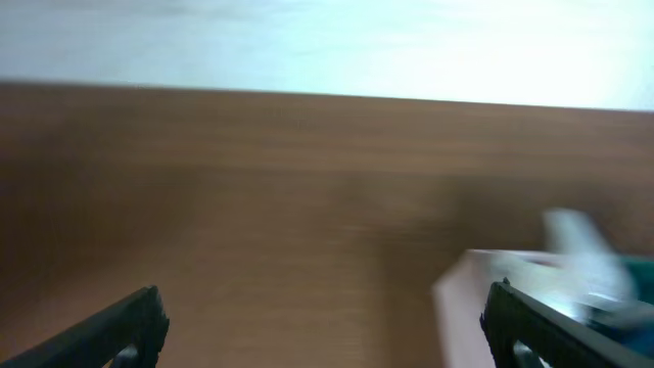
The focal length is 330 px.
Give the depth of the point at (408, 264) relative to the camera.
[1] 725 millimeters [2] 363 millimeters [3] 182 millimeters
2
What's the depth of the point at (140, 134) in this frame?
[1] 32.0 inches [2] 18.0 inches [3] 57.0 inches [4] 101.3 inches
2
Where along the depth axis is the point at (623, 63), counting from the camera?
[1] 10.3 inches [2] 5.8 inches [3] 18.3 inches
3
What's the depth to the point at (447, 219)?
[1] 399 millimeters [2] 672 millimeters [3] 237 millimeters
1
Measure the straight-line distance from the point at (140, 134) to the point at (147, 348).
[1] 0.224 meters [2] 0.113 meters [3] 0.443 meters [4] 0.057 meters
3
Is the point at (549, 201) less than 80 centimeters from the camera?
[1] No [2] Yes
2
